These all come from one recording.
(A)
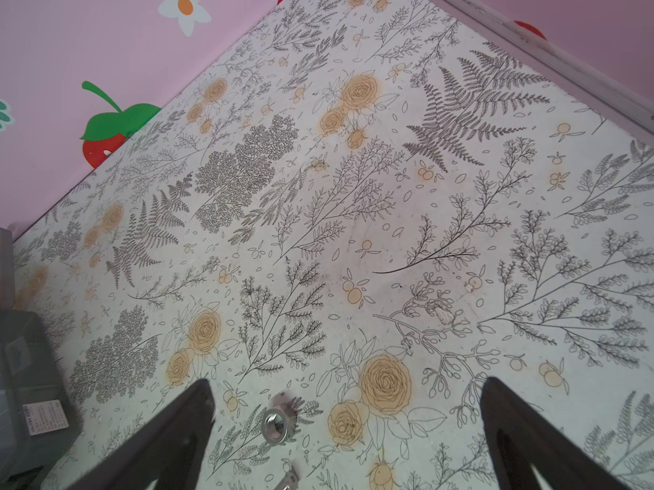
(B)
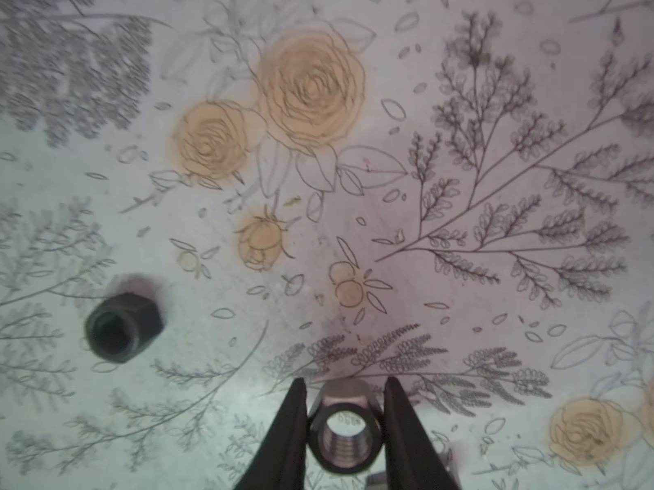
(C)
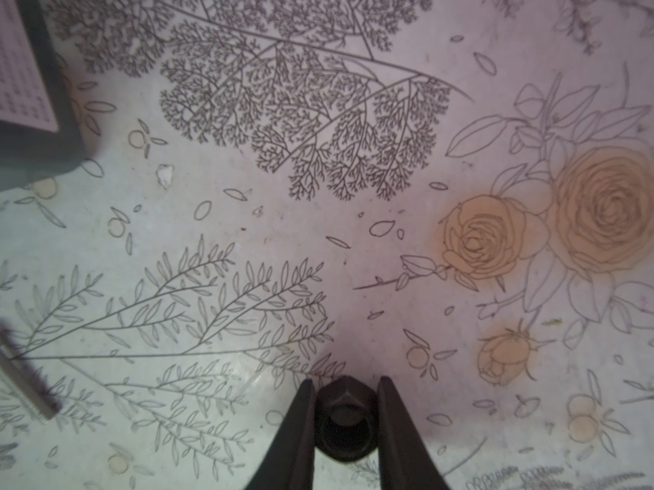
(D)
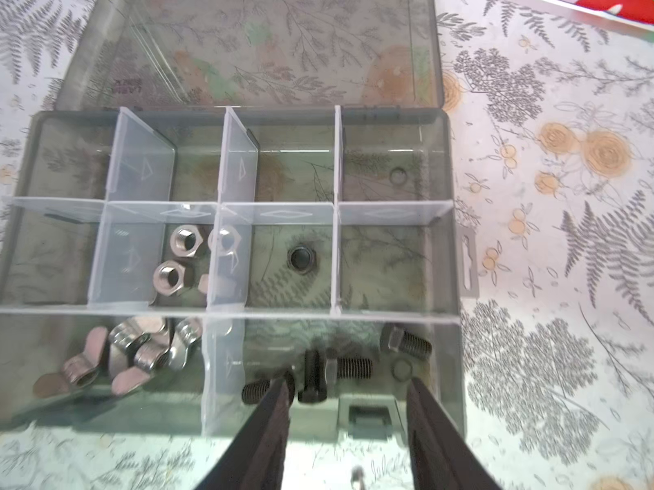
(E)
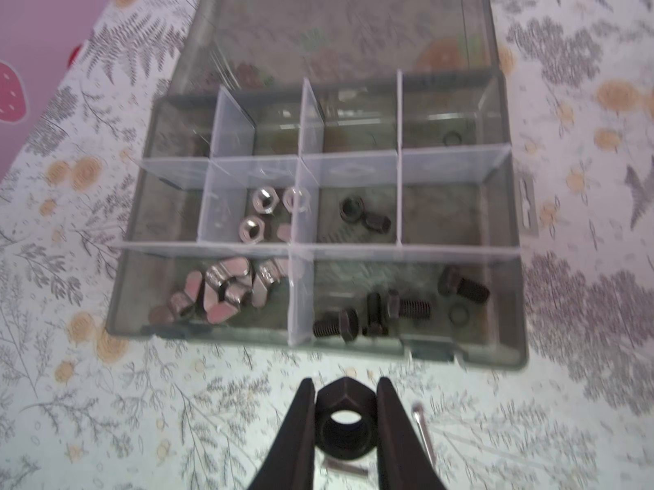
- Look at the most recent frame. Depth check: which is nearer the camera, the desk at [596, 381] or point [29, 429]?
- That would be the desk at [596, 381].
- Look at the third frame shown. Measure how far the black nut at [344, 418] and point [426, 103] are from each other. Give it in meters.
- That's roughly 0.10 m.
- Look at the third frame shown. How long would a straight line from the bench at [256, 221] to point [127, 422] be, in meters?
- I'd say 0.09 m.
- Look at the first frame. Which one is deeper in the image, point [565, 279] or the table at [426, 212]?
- The table at [426, 212] sits farther back.
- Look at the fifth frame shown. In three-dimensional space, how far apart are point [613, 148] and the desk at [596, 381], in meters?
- Roughly 0.17 m in a straight line.
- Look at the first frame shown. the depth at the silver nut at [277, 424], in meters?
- 0.23 m, roughly.
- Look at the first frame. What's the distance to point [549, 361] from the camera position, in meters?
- Roughly 0.17 m.
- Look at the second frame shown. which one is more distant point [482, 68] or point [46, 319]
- point [46, 319]
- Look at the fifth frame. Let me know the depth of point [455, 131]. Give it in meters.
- It's 0.24 m away.
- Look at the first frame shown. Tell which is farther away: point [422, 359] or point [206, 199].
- Point [206, 199] is deeper.
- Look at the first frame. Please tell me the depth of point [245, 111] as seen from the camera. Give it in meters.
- Its depth is about 0.36 m.
